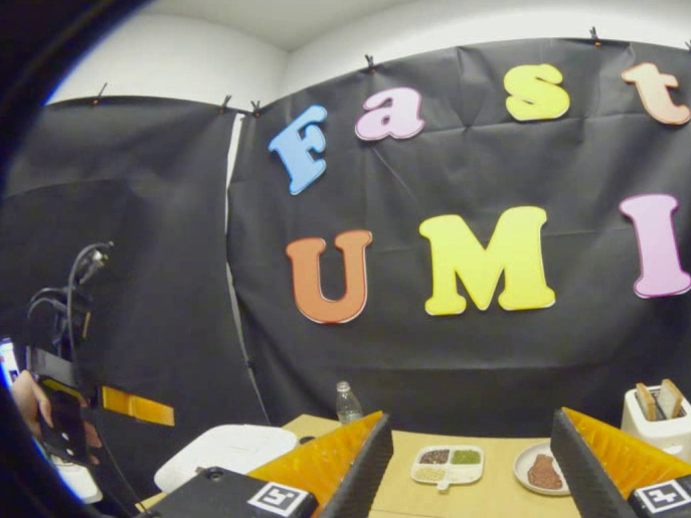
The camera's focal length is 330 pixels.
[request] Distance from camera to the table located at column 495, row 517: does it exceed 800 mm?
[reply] No.
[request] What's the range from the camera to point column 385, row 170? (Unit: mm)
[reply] 1013 mm.
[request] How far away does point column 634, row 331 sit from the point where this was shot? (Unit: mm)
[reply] 540 mm.
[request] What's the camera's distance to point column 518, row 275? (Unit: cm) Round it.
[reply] 75 cm.
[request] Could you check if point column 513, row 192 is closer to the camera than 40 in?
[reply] Yes.
